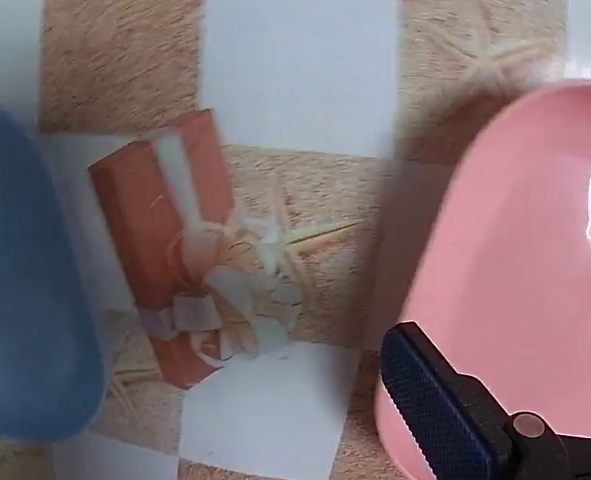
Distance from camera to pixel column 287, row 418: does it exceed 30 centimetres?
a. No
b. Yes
a.
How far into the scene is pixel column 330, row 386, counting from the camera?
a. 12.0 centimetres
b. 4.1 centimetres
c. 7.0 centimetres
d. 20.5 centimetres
d.
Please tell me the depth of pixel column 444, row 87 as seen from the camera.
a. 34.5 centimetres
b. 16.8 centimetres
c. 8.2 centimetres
b.
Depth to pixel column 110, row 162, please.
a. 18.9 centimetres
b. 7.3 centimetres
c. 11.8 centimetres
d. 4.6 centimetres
a.
